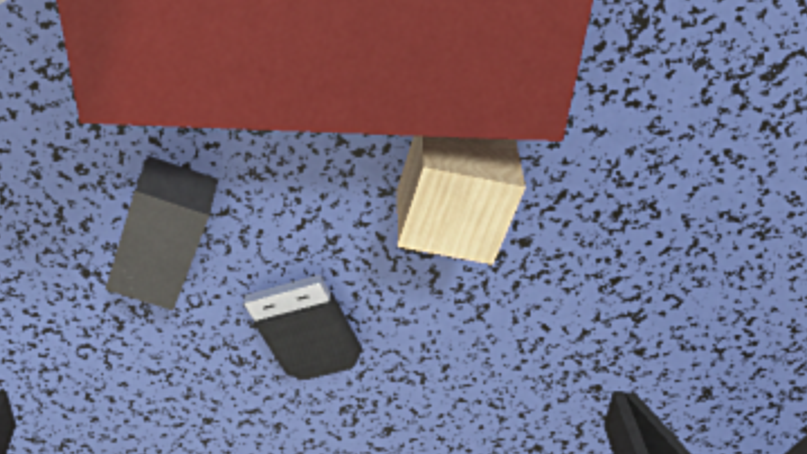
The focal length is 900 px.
From fingertips to the plug, what's the distance? I need it in mm.
=> about 232 mm
how far do I still have to push forward to be even with the cube at (x=459, y=196)
I need it in mm.
=> about 150 mm
Is the gripper pointing at the block at (x=160, y=232) tightly enough, meaning within 50 mm? Yes or no?
=> no
Robot hand: nearer to pixel (x=787, y=73) or to the block at (x=324, y=19)?
=> the block at (x=324, y=19)
Would a 90 mm advance of the TCP along its approach vector fall short of the block at (x=160, y=232)? Yes or no?
=> yes
Operator question: is the cube at (x=459, y=196) to the gripper's left in this view? Yes or no?
=> no
